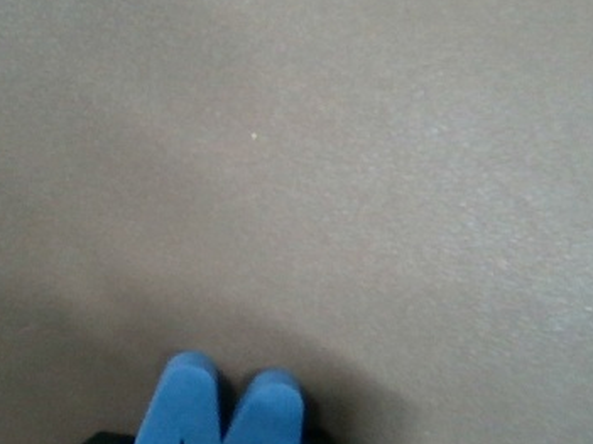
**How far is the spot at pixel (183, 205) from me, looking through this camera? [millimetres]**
About 137 millimetres from the camera.

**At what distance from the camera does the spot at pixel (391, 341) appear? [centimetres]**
About 14.6 centimetres.

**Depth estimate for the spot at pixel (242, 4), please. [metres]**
It's 0.132 metres away.

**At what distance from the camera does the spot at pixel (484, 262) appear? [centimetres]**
Maybe 14.6 centimetres.

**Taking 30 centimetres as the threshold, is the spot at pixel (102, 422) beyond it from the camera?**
no

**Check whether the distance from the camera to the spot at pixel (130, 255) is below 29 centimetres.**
yes

